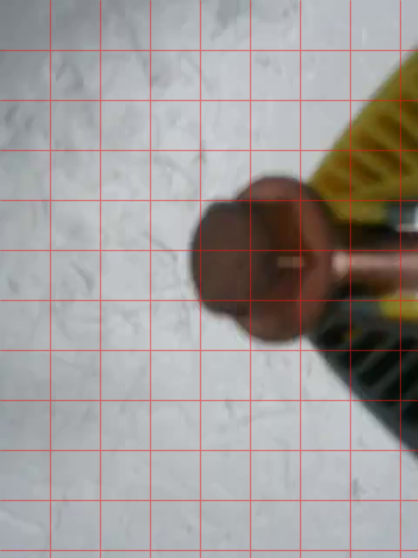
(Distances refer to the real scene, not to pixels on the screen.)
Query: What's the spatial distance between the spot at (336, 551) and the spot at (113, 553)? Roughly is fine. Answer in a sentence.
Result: Measured point to point, the spot at (336, 551) and the spot at (113, 553) are 13 cm apart.
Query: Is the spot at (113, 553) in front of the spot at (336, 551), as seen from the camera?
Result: no
